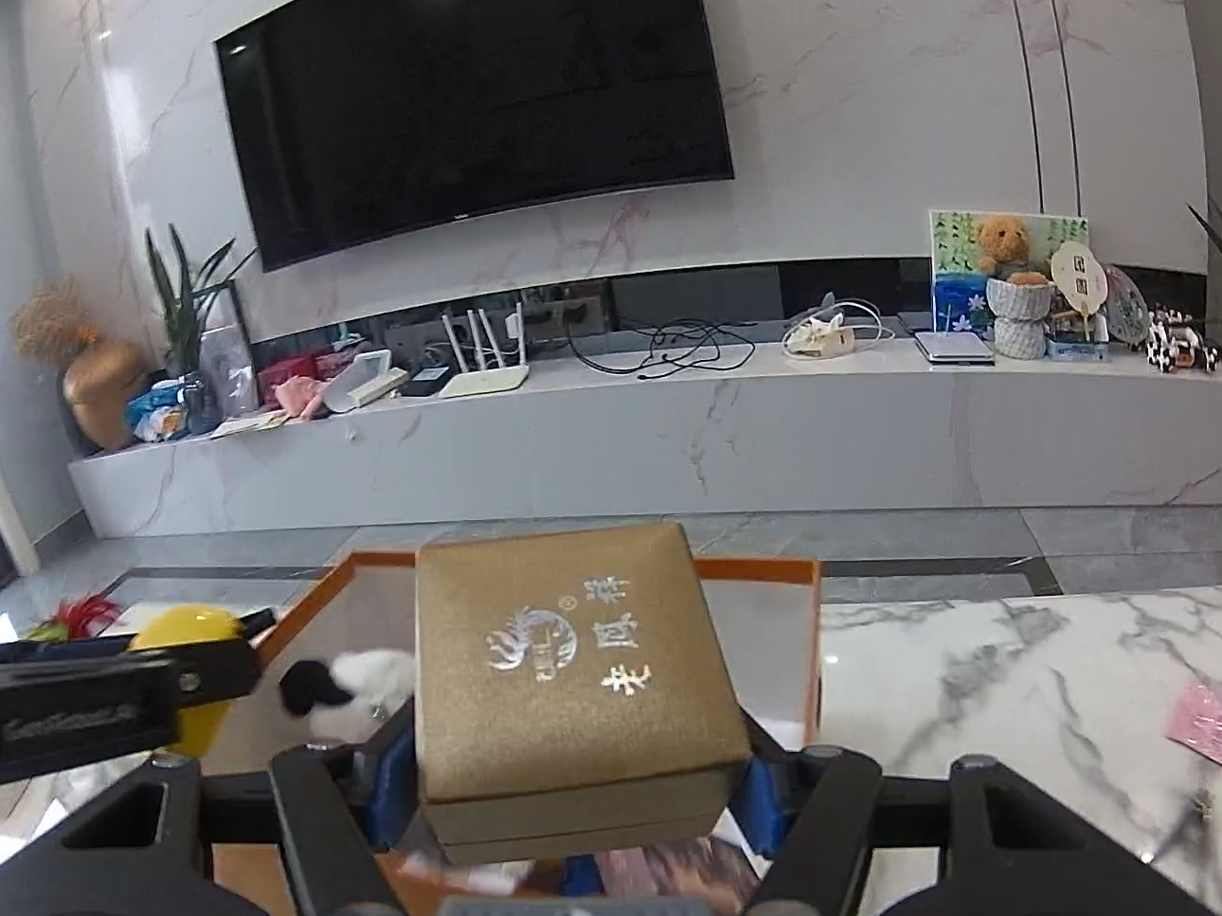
- the gold gift box measured width: 51 mm.
- the gold gift box depth (from camera): 114 mm.
